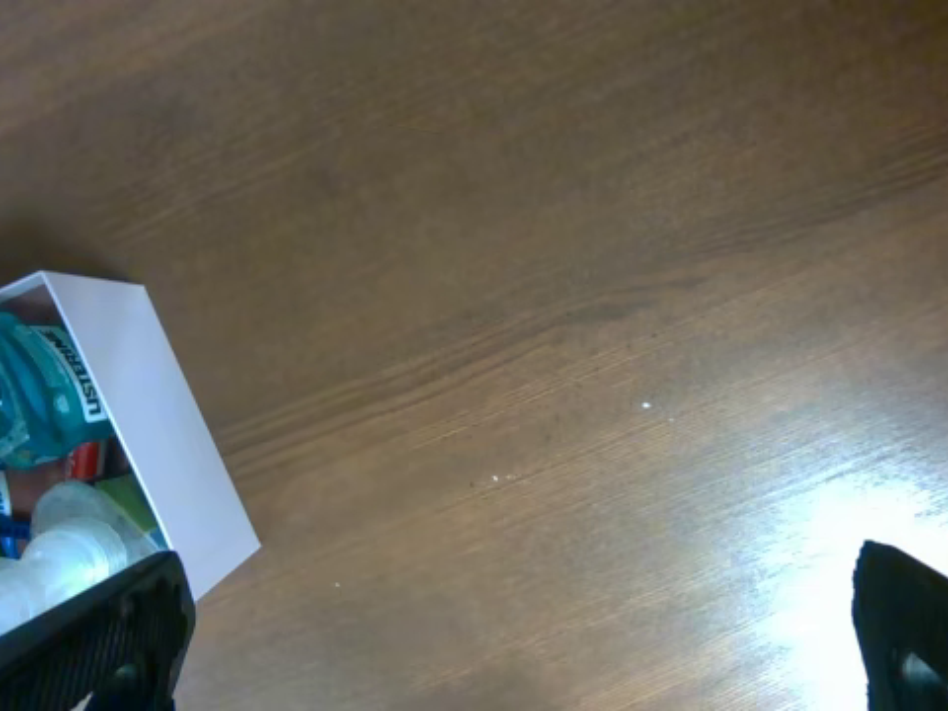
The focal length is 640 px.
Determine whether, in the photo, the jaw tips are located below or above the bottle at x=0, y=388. below
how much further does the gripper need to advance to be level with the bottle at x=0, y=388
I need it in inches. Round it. 7 inches
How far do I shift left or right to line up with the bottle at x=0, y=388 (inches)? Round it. left by 9 inches
